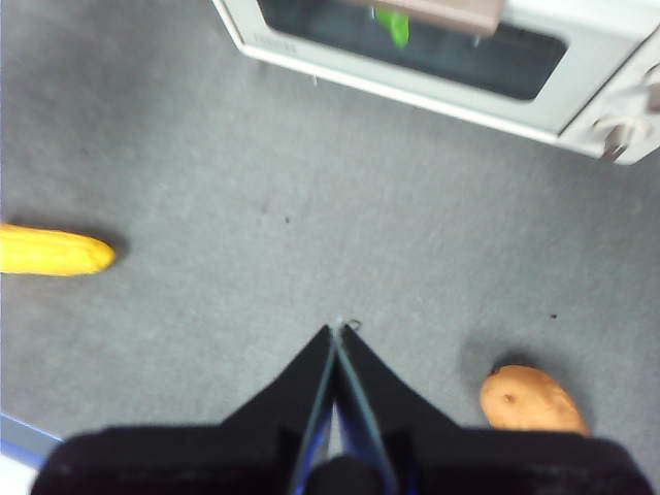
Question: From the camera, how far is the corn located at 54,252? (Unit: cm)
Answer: 40.3

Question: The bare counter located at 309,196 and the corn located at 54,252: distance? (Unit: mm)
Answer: 226

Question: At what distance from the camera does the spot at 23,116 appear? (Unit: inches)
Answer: 18.4

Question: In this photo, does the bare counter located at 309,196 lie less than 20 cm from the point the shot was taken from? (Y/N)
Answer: N

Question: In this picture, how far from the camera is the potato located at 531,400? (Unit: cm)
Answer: 33.6

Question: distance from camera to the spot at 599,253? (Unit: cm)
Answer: 40.0

